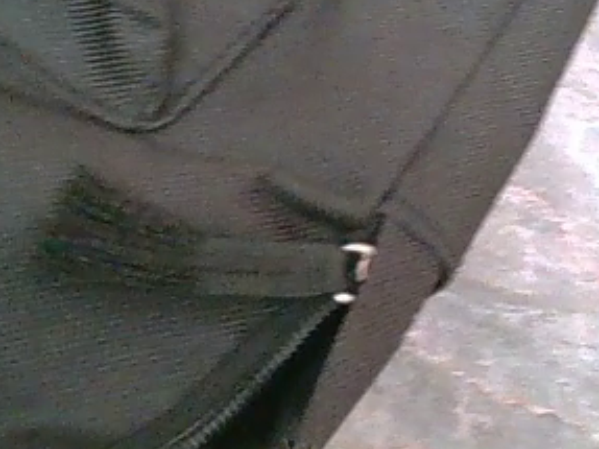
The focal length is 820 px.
Work out how far pixel <412, 26> is from the camera's viewpoint.
a: 19 centimeters
b: 9 centimeters
c: 41 centimeters
a: 19 centimeters
Quick one: depth of pixel <249, 109>?
a: 18 centimeters
b: 8 centimeters
c: 4 centimeters
d: 2 centimeters
a: 18 centimeters
Which is farther out, pixel <324, 61> or pixel <464, 276>?
a: pixel <324, 61>
b: pixel <464, 276>
b: pixel <464, 276>
